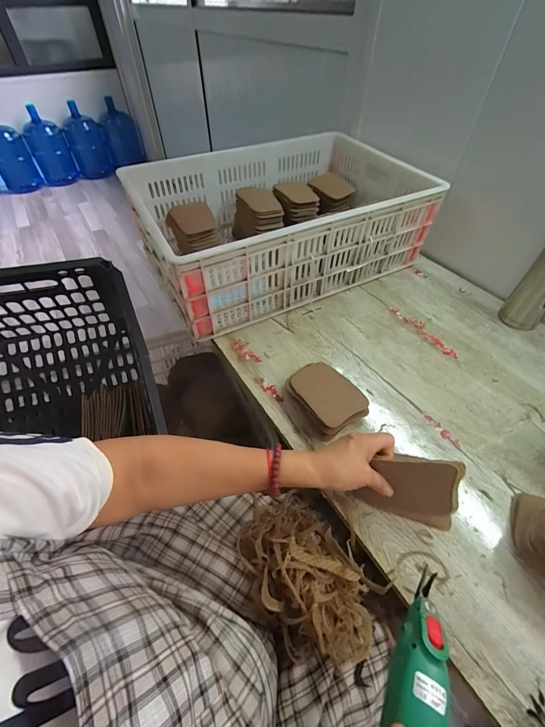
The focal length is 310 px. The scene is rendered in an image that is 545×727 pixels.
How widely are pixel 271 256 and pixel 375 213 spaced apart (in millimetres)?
230

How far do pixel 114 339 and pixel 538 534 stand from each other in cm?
88.2

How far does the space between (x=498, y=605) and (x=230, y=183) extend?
98.5 centimetres

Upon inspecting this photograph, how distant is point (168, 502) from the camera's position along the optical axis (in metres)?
0.33

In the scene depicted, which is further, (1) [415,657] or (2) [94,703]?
(1) [415,657]

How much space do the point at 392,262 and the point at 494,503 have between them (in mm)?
561

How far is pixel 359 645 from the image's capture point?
33.5cm

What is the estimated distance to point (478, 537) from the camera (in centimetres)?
40.1

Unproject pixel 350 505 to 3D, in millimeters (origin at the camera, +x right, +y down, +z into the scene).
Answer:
(105, 193, 421)

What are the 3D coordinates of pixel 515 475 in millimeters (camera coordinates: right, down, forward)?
(355, 163, 454)

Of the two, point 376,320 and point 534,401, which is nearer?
point 534,401

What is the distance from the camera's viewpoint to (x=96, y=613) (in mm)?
184

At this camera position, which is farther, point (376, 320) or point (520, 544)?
point (376, 320)

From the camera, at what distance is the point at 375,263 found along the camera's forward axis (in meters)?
0.75

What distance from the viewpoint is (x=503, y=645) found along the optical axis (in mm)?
335

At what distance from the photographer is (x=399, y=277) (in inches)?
30.41

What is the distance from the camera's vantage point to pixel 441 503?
384 mm

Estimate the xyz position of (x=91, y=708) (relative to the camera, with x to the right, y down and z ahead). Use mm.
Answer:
(-82, 156, 141)

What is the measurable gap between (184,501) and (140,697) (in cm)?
17.5

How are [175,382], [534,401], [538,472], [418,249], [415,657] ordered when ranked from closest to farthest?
[415,657]
[538,472]
[534,401]
[418,249]
[175,382]

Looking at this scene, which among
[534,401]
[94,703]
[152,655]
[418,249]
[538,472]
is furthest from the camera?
[418,249]

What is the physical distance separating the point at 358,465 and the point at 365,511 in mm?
108

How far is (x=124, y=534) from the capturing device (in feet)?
1.26
